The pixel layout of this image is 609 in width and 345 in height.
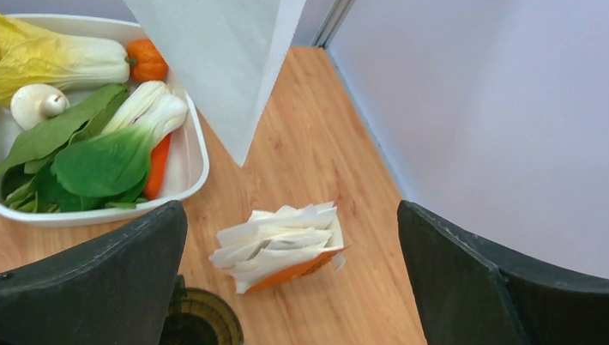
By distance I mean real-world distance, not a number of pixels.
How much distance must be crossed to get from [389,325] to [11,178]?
23.27 inches

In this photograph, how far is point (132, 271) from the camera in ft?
0.32

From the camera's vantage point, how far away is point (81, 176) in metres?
0.43

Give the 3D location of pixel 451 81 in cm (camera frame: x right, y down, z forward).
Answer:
(27.8, -17.2, 69.9)

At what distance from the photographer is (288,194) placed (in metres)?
0.68

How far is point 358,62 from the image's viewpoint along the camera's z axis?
2.961ft

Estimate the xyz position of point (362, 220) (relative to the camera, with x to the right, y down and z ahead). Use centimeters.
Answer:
(11.2, 9.2, 71.8)

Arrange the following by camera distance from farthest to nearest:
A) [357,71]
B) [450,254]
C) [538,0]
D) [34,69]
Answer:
[357,71]
[538,0]
[34,69]
[450,254]

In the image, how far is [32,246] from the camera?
46.4 cm

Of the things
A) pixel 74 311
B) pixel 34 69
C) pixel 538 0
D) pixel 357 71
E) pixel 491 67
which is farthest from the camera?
pixel 357 71

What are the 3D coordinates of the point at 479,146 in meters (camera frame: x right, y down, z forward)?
(0.316, -0.047, 0.667)

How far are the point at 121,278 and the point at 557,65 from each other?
0.65 metres

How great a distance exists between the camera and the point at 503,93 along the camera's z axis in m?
0.62

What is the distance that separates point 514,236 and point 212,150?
21.43 inches

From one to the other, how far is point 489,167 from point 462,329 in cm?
63.3

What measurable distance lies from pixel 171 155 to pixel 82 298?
55.7 cm

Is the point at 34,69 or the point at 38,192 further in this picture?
the point at 34,69

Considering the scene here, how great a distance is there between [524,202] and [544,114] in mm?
146

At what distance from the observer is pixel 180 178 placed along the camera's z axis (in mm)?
586

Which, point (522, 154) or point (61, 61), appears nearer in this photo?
point (61, 61)

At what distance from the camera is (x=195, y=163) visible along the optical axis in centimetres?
56.9

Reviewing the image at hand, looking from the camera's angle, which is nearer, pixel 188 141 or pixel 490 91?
pixel 188 141

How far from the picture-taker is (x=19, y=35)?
49.0 centimetres
